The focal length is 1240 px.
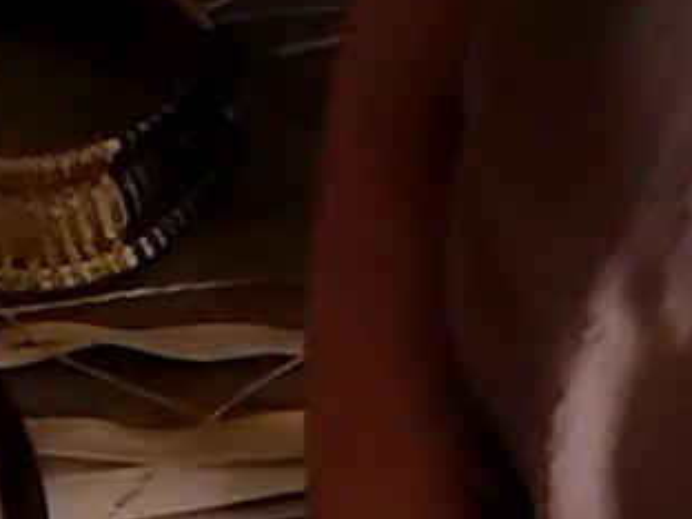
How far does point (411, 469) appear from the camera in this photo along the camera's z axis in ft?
1.18

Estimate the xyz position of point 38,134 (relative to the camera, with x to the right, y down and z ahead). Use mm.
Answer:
(-239, -98, 948)

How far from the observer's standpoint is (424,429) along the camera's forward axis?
1.163ft

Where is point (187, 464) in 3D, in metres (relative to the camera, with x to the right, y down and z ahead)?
(-0.084, 0.108, 0.649)

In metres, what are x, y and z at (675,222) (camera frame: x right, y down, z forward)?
(0.044, -0.005, 0.176)

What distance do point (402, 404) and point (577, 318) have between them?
158mm

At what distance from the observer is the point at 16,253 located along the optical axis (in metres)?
0.74

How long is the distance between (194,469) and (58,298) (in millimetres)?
159

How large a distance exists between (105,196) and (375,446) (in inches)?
17.08

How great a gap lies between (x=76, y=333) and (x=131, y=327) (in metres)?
0.03

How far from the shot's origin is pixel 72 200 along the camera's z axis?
2.421 ft

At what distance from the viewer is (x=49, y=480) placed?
2.105 feet

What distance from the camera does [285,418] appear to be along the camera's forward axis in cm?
67.8

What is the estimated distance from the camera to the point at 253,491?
25.61 inches

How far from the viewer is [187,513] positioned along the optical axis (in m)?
0.64

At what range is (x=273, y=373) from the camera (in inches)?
27.54
